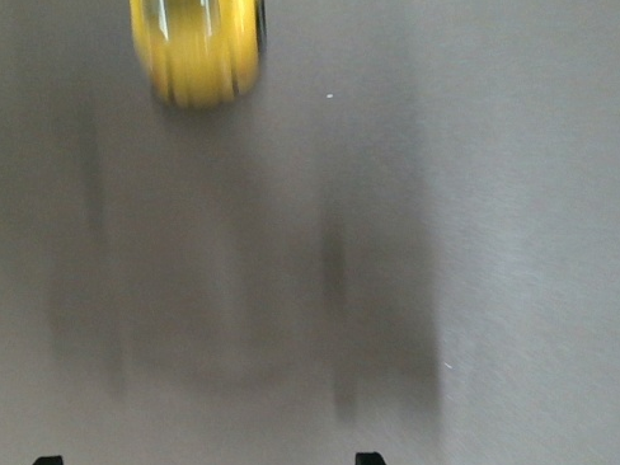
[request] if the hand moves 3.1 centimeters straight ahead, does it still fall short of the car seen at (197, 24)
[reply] No.
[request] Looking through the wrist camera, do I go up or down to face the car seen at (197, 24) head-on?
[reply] Up.
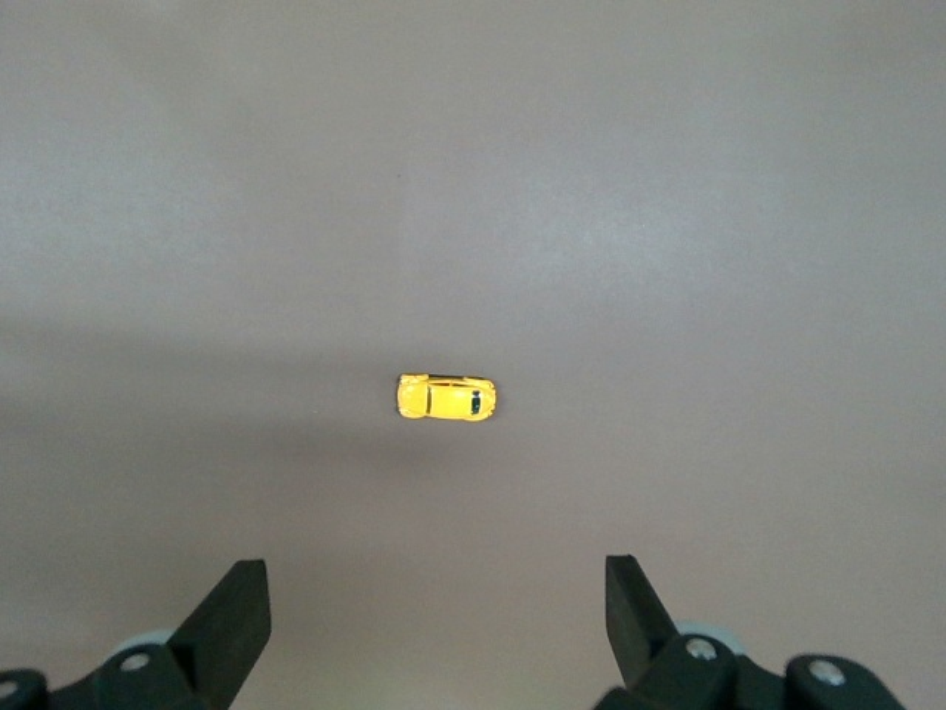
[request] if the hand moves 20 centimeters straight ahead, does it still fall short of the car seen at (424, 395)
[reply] Yes.
